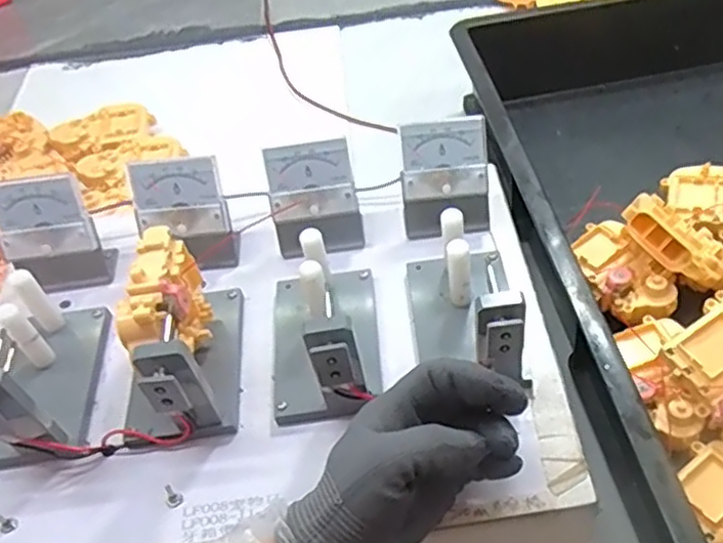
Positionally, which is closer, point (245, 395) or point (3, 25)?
point (245, 395)

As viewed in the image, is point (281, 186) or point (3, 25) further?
point (3, 25)

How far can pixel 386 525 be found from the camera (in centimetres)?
31.9

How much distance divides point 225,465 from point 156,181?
0.214m

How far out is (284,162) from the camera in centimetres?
50.9

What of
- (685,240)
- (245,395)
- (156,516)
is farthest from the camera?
(685,240)

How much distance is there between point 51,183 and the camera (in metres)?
0.503

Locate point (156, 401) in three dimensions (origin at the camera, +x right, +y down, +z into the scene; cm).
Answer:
(-10.9, 7.1, 37.3)

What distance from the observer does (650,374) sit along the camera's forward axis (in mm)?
455

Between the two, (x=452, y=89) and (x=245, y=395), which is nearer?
(x=245, y=395)

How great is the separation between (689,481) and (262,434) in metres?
0.270

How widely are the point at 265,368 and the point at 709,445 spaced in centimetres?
29.6

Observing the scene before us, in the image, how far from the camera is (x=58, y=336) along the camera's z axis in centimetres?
49.3

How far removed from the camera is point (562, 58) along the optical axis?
2.433ft

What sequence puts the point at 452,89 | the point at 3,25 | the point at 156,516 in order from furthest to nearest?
1. the point at 3,25
2. the point at 452,89
3. the point at 156,516

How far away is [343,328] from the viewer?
0.371 meters

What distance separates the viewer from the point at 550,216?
0.501 meters

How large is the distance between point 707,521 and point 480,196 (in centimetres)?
27.6

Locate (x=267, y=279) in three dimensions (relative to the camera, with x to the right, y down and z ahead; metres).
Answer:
(-0.068, 0.008, 0.520)

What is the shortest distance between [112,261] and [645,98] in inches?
22.39

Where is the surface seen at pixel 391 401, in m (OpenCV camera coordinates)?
(0.016, 0.068, 0.350)

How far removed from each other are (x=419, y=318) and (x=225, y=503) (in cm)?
17.5

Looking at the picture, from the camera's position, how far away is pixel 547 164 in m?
0.686
